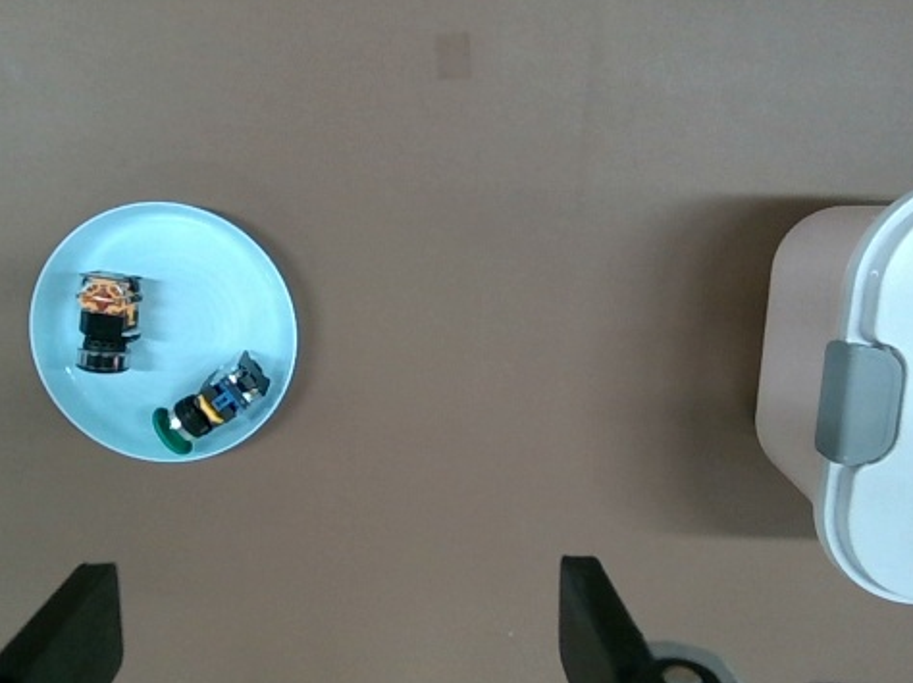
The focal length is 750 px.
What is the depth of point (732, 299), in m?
0.530
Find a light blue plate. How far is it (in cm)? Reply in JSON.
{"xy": [216, 301], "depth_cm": 52.8}
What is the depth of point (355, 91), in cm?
50.4
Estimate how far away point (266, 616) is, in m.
0.573
